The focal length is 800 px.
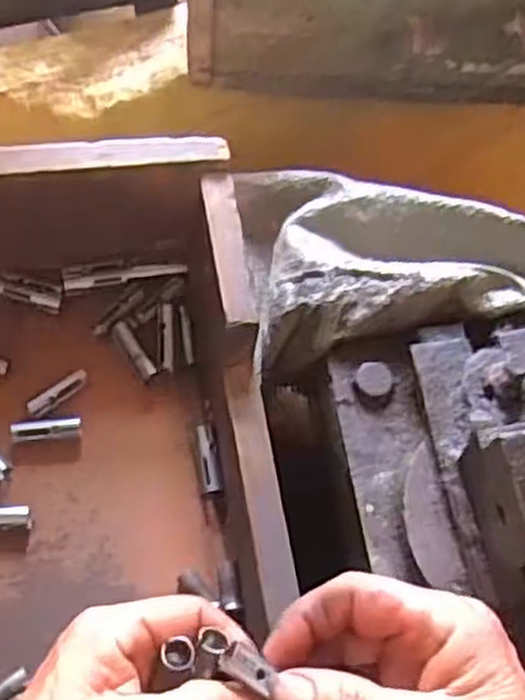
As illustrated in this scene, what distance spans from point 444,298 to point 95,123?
28.6cm

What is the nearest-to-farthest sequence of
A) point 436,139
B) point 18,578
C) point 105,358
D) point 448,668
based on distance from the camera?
point 448,668, point 18,578, point 105,358, point 436,139

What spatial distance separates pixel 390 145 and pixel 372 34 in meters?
0.13

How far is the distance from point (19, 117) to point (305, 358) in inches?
10.72

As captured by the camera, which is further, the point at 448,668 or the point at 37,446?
the point at 37,446

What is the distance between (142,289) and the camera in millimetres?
460

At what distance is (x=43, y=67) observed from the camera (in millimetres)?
562

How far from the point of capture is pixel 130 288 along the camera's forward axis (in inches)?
18.01

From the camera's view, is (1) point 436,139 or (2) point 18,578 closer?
(2) point 18,578

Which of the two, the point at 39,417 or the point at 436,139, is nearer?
the point at 39,417

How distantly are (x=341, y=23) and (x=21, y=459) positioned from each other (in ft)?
1.09

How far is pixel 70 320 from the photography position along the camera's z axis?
1.467 ft

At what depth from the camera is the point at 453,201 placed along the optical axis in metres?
0.45

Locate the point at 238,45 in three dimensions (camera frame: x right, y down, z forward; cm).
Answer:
(-1.6, -19.7, 53.3)

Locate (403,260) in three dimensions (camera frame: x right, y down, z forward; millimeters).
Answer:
(78, -49, 456)

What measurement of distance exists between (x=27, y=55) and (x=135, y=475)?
32.2cm

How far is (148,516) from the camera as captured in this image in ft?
1.35

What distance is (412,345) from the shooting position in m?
0.42

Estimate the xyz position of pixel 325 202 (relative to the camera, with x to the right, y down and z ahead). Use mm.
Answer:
(34, -82, 459)

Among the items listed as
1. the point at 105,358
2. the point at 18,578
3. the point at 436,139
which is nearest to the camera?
the point at 18,578

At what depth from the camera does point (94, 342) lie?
1.460ft

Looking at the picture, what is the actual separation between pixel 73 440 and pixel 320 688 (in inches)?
8.03

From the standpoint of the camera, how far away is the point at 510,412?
39.4 cm
